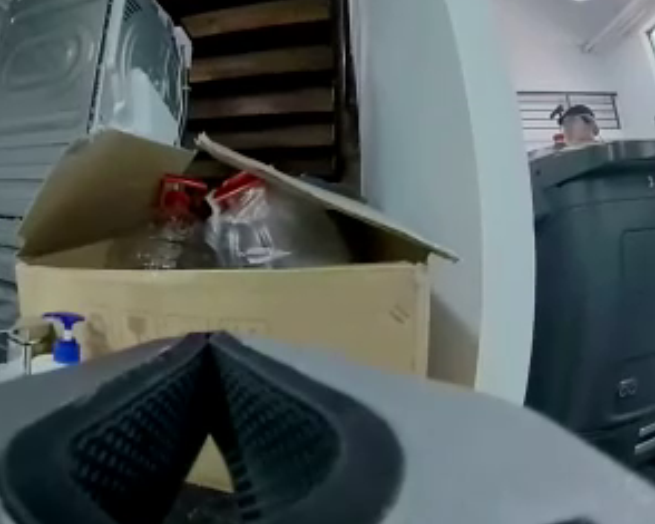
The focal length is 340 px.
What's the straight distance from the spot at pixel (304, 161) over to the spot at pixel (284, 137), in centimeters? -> 26 cm
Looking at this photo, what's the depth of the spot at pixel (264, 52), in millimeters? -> 1601 mm
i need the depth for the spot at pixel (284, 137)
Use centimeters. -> 204 cm
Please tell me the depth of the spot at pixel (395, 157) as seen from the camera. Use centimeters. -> 121 cm
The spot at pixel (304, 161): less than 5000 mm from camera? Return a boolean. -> true
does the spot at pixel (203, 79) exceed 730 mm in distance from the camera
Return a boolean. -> true
